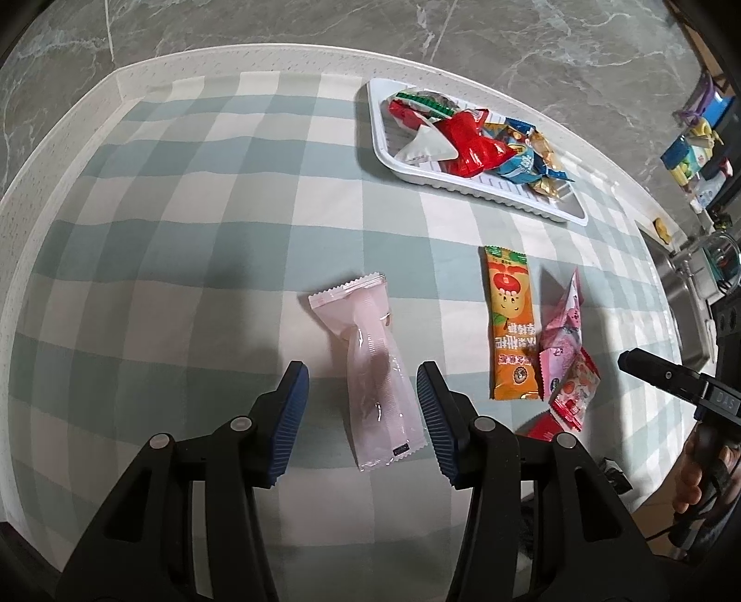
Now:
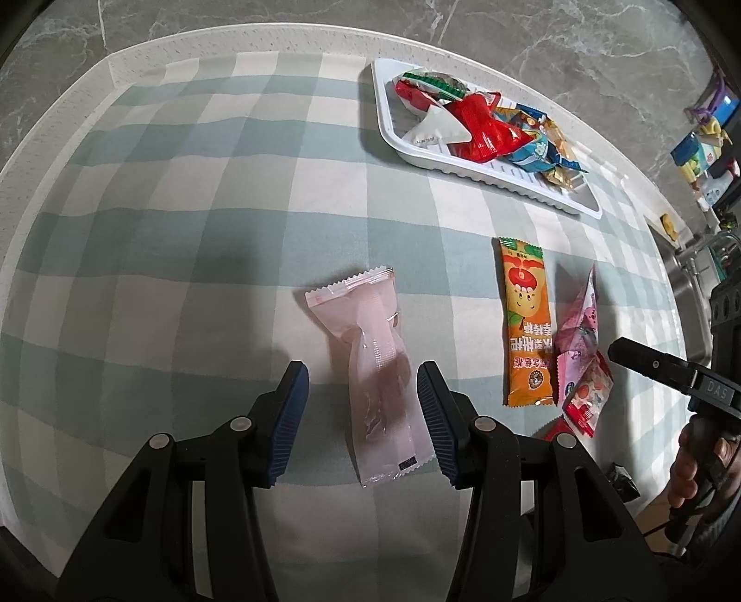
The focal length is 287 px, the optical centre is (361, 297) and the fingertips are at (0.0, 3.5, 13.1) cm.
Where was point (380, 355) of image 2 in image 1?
[374, 351]
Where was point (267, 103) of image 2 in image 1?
[270, 122]
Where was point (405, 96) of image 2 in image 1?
[398, 115]
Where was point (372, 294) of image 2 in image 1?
[366, 297]
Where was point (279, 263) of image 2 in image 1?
[284, 270]
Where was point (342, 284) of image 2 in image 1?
[340, 288]
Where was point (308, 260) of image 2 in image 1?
[309, 267]
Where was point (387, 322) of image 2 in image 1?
[380, 321]
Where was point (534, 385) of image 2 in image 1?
[519, 381]
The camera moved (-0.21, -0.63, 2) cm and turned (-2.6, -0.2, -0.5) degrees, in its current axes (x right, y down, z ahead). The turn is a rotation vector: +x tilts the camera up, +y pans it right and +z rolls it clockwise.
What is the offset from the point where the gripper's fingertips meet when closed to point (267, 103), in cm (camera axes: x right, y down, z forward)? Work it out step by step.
In image 1: (270, 122)
Lens distortion: too large to triangulate
Estimated depth ≈ 22.0 cm
Right of the camera ≈ -9.1 cm
Down from the camera ≈ -18.8 cm
Offset = (right, down, depth) - fingertips = (-9.1, -18.8, 22.0) - (0.0, 3.5, 13.1) = (-9.1, -22.3, 8.9) cm
Between the fingers? no
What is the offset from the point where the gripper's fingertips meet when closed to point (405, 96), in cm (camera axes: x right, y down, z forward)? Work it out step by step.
In image 1: (398, 115)
Lens distortion: too large to triangulate
Estimated depth ≈ 22.7 cm
Right of the camera ≈ 4.3 cm
Down from the camera ≈ -19.6 cm
Offset = (right, down, depth) - fingertips = (4.3, -19.6, 22.7) - (0.0, 3.5, 13.1) = (4.3, -23.1, 9.6) cm
Between the fingers? no
